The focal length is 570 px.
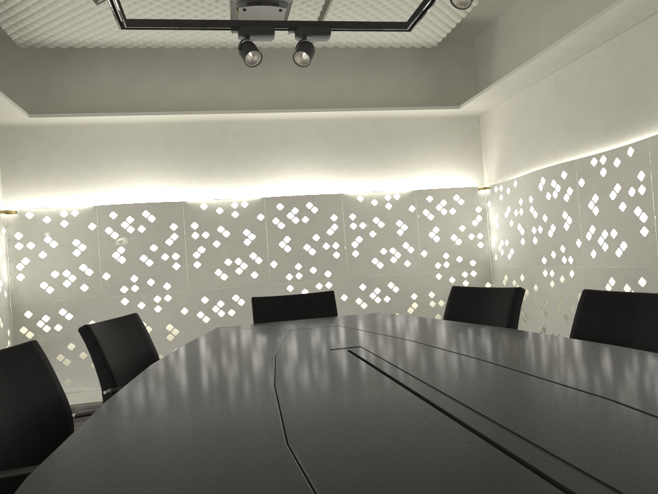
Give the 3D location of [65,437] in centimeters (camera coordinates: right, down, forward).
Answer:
(-68, 49, 147)

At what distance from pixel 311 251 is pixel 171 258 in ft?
3.48

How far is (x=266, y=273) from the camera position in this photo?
14.0ft

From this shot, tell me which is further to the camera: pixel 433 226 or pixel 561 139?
pixel 433 226

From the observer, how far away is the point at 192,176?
4.32m

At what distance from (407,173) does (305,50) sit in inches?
80.4

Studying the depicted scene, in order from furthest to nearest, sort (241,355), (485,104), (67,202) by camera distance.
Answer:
(485,104)
(67,202)
(241,355)

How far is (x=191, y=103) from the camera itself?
4335 millimetres

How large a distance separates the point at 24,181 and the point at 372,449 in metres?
4.08

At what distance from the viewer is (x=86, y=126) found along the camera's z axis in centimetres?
418

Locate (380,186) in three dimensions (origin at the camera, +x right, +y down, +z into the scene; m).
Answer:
(0.41, -0.48, 4.60)

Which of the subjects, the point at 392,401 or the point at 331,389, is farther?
the point at 331,389

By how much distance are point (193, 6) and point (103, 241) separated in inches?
68.0

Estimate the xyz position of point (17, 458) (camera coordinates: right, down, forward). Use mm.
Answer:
(-694, 471, 1268)

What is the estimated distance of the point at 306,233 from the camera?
4.32 meters

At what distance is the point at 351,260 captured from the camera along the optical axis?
4382 mm

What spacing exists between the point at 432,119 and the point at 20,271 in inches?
130

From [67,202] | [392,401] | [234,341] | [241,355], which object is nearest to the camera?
[392,401]

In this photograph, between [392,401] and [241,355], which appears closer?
[392,401]

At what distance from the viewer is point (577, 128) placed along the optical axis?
3.52 m

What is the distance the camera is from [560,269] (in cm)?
372

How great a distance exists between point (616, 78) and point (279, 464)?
10.4ft

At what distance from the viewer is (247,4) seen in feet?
9.87
